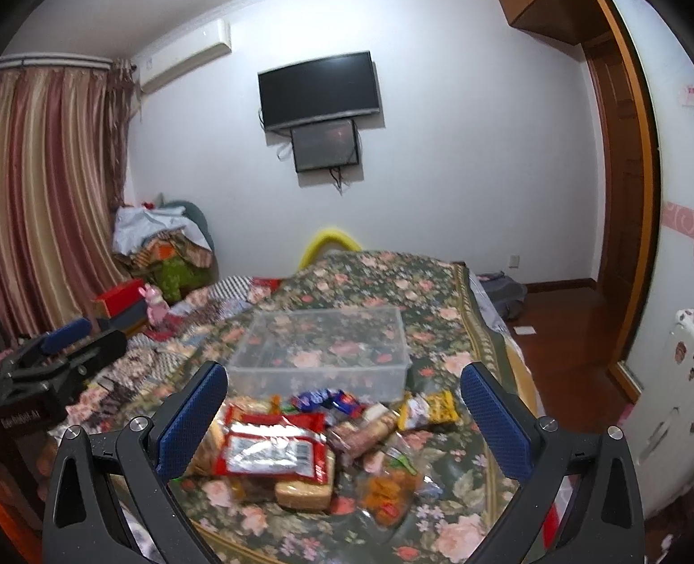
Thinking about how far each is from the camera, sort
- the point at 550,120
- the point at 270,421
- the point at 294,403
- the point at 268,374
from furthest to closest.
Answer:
the point at 550,120 > the point at 268,374 > the point at 294,403 > the point at 270,421

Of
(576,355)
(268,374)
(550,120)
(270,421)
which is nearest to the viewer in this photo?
(270,421)

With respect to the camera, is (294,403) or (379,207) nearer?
(294,403)

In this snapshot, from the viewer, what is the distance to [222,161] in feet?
5.465

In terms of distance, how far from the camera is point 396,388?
0.358 m

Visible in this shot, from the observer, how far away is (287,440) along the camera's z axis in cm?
24.8

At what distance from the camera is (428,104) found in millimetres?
1397

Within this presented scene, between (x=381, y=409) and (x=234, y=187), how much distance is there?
1.809 meters

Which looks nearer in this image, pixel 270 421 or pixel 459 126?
pixel 270 421

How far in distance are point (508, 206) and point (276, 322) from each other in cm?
172.1

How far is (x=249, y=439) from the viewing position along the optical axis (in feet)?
0.791

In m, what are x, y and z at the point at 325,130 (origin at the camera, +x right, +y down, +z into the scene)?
(-0.122, -0.896, 1.470)

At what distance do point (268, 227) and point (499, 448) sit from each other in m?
1.887

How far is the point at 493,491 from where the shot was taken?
20.3 centimetres

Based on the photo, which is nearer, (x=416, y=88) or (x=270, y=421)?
(x=270, y=421)

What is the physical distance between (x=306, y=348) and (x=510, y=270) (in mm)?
1768

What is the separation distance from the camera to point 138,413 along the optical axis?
37.6cm

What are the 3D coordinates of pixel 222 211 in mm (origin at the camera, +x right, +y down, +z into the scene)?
(-883, -506, 1797)

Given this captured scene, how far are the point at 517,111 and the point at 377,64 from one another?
0.959m

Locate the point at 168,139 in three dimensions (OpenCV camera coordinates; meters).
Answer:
(-1.372, -1.118, 1.615)

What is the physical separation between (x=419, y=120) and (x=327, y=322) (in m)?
1.505

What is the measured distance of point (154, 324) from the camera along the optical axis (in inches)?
41.26

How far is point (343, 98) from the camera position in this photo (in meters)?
1.389
